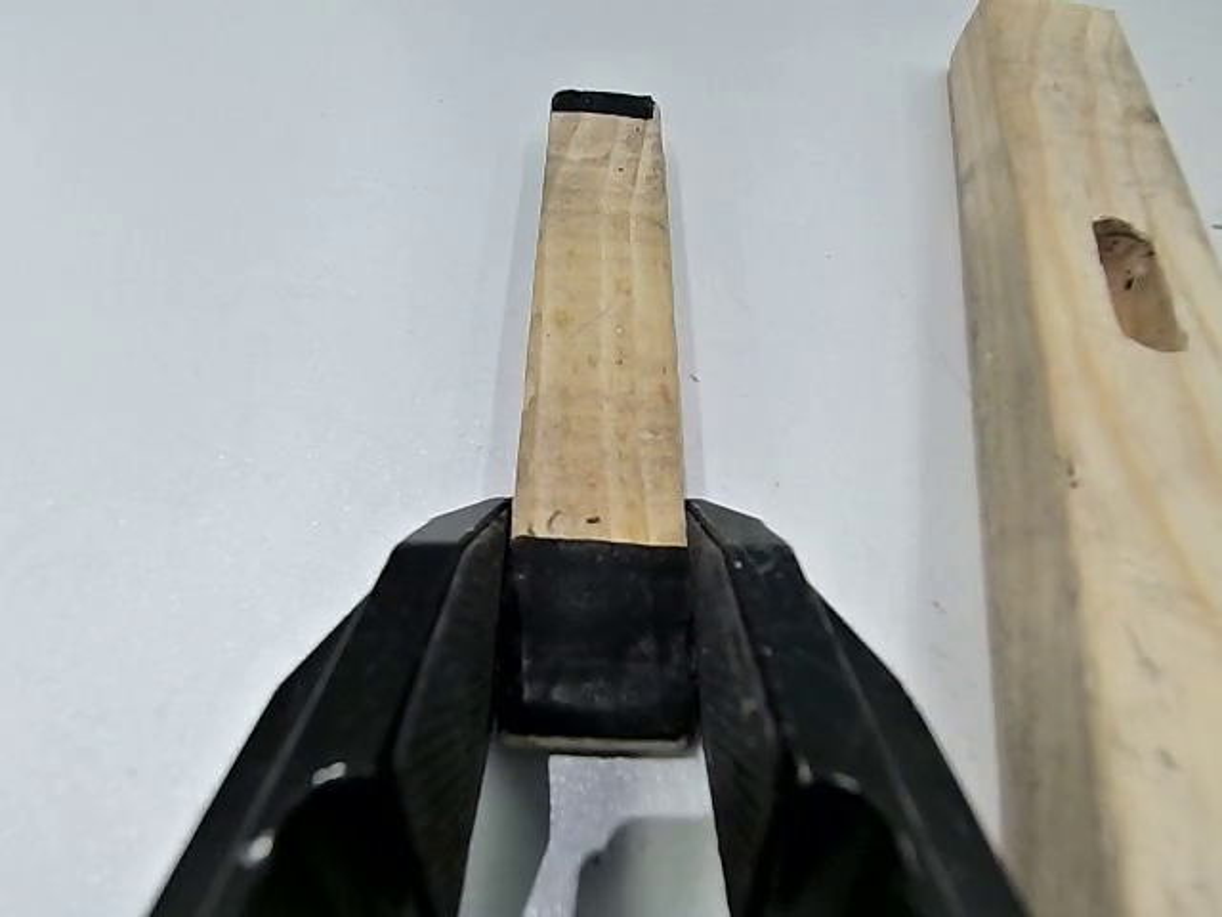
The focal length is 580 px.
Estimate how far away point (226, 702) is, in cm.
9.2
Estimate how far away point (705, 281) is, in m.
0.13
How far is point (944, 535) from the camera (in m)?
0.11
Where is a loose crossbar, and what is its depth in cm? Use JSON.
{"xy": [602, 325], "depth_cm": 11.2}
